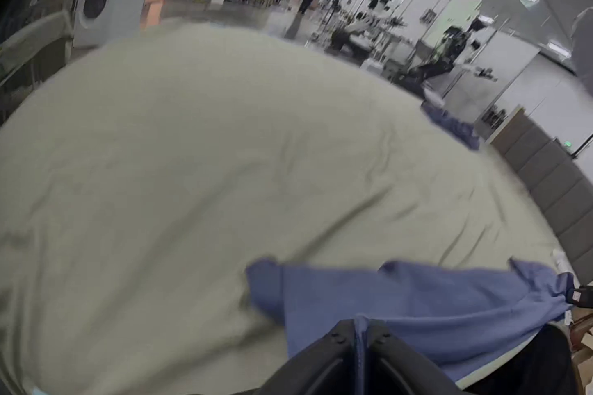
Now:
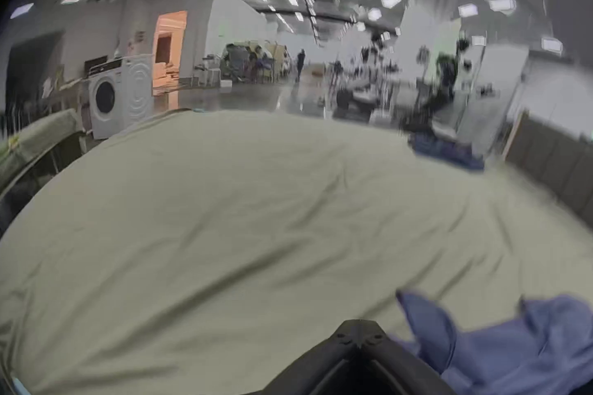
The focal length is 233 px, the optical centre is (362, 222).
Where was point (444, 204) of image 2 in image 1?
[461, 177]
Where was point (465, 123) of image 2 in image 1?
[454, 94]
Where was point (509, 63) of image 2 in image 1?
[515, 55]
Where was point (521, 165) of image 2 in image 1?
[504, 154]
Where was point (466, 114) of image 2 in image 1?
[456, 87]
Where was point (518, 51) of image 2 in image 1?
[527, 47]
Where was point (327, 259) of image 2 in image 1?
[407, 207]
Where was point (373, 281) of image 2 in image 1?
[438, 230]
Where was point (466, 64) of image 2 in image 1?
[476, 44]
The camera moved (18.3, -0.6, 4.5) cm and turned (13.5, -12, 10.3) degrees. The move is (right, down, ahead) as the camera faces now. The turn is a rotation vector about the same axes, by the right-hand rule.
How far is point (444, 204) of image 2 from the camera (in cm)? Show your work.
Same point in image 1: (461, 177)
Lens distortion: too large to triangulate
Estimated depth: about 47.4 cm
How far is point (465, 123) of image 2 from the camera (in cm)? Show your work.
Same point in image 1: (454, 94)
Lens distortion: too large to triangulate
Estimated depth: about 319.6 cm
